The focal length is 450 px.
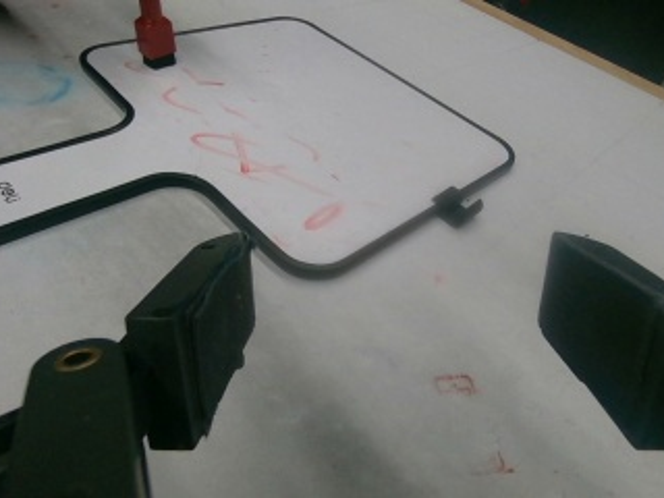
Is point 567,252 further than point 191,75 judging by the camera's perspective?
No

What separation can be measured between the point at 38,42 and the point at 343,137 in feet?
0.593

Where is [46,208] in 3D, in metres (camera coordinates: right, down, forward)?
(-0.104, -0.015, 0.172)

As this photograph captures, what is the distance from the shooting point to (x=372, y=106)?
0.853 feet

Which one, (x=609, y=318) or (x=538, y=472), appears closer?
(x=609, y=318)

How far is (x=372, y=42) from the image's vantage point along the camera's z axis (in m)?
0.334

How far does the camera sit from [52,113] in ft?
0.717

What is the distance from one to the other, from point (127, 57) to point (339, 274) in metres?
0.185

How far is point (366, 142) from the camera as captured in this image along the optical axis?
0.234m

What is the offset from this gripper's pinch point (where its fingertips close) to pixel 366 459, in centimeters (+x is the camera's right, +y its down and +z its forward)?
(-0.7, 5.4, 1.7)

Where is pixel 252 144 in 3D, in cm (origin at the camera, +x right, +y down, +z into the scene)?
(-3.8, -5.0, 21.8)

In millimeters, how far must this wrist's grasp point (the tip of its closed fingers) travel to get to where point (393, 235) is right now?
78

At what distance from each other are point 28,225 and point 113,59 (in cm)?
13.0

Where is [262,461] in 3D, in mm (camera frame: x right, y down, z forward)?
(-19, 58, 125)

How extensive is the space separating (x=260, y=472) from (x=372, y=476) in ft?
0.101

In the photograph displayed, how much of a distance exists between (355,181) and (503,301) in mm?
84

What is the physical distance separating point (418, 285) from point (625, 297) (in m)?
0.103

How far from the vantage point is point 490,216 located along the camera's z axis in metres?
0.213

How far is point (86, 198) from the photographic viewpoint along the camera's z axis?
0.584ft

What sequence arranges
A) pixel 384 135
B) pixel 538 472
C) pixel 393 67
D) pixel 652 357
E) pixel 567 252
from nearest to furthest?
pixel 652 357, pixel 567 252, pixel 538 472, pixel 384 135, pixel 393 67

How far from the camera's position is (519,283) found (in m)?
0.185

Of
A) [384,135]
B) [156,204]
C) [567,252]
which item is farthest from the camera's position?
[384,135]

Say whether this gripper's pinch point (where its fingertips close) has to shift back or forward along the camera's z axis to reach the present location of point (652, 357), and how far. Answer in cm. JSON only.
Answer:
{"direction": "back", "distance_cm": 4.2}

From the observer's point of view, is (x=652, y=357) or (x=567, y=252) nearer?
(x=652, y=357)

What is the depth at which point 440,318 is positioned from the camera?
6.56 inches

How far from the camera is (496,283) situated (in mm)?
184

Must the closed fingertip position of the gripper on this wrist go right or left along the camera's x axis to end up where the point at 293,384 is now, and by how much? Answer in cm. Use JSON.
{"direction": "left", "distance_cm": 2.8}
